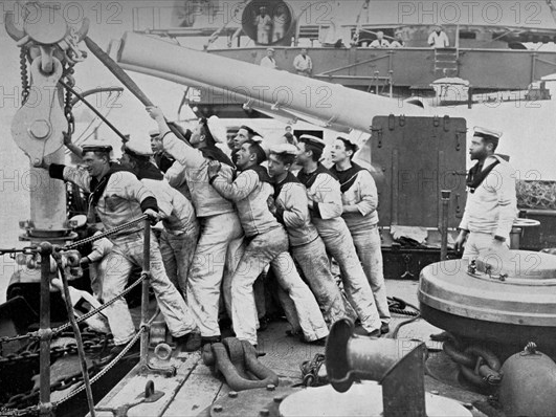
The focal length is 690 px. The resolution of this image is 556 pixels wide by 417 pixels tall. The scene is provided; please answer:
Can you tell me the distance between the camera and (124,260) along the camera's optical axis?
4.63m

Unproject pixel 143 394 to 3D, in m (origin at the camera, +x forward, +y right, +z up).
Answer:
(3.45, -0.67, -0.93)

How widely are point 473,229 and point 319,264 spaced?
1468 millimetres

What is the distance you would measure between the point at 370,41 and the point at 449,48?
5.06 feet

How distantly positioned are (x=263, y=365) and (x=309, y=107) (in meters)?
5.40

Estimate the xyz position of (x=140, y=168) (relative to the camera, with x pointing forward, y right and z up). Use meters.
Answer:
(5.05, -1.00, 0.29)

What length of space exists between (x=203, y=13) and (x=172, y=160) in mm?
3419

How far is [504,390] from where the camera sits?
3.03 meters

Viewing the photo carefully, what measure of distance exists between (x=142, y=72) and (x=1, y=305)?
138 inches

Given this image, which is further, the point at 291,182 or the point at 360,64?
the point at 360,64

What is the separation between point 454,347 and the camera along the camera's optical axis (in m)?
3.65

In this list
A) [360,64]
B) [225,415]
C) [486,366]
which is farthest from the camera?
[360,64]

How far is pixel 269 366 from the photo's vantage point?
4.09 metres

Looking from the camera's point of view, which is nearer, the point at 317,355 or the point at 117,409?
the point at 117,409

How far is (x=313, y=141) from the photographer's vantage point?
491cm

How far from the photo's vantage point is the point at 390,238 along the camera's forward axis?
703cm

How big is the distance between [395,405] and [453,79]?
9.31 metres

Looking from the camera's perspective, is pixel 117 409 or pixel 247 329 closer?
pixel 117 409

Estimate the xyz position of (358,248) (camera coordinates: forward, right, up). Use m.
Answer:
(5.27, 0.62, -0.31)

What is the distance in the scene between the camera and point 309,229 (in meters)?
4.73

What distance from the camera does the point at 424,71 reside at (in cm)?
1125

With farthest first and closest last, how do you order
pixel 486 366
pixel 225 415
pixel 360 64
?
pixel 360 64 > pixel 486 366 > pixel 225 415

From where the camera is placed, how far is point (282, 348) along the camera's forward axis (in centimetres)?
449
